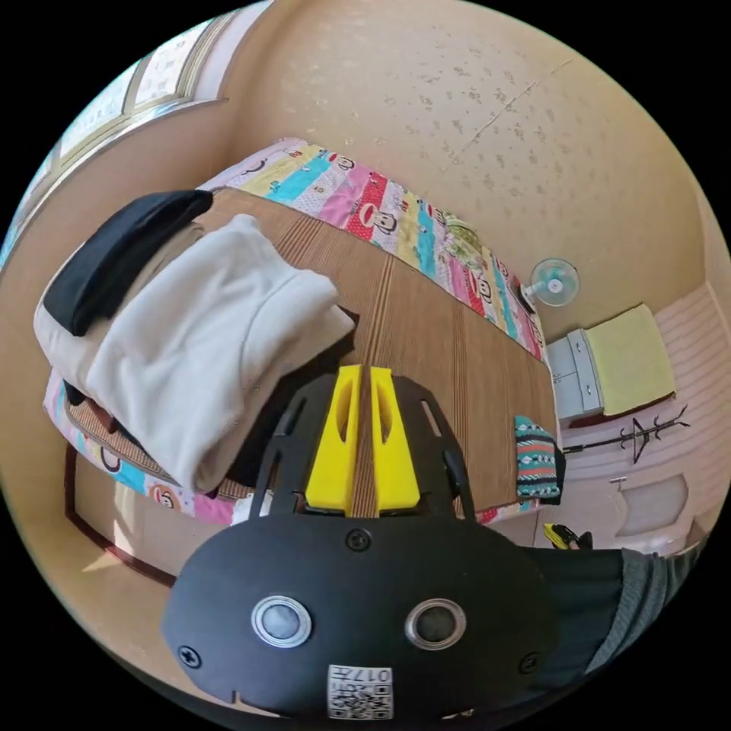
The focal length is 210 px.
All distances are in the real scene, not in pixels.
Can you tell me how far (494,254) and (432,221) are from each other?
62.8cm

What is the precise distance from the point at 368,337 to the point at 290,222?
17.52 inches

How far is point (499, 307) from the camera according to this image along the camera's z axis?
102.8 cm

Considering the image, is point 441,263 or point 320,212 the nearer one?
point 320,212

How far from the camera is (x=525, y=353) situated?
3.321ft

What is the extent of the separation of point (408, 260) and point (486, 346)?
0.48 m

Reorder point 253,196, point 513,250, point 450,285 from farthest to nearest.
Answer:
point 513,250, point 450,285, point 253,196

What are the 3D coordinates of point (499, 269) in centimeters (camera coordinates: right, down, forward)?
(90.7, -71.8, 124.3)

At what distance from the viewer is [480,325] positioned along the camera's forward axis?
2.805ft

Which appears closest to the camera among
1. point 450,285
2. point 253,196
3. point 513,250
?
point 253,196

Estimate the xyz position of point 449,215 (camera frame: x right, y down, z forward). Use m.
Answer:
(0.494, -0.973, 1.069)

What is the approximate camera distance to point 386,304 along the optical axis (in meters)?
0.61

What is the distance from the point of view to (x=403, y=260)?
0.73 metres

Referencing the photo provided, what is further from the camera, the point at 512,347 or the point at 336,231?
the point at 512,347

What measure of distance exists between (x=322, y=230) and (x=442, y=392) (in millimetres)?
637

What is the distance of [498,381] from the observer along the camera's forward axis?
794 mm

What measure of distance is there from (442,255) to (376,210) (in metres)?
0.38

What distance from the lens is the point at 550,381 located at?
3.538ft

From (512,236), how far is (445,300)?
0.97 metres

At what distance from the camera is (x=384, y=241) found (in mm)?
716

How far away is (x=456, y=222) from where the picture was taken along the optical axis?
1036 millimetres

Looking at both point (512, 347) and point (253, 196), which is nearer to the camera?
point (253, 196)

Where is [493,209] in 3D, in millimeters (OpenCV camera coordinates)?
(762, -1012, 962)
